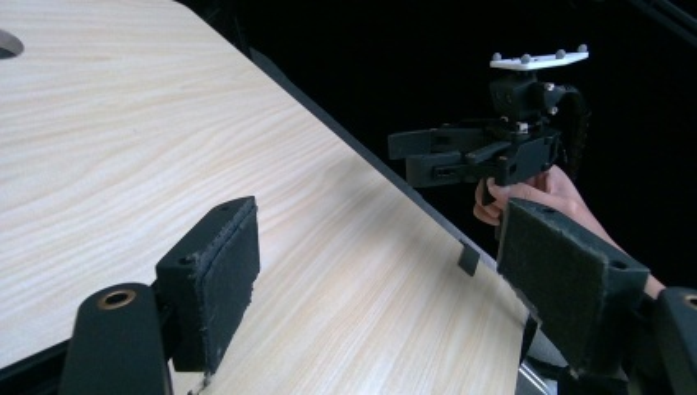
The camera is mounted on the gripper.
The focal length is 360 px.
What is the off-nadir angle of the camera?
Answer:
~53°
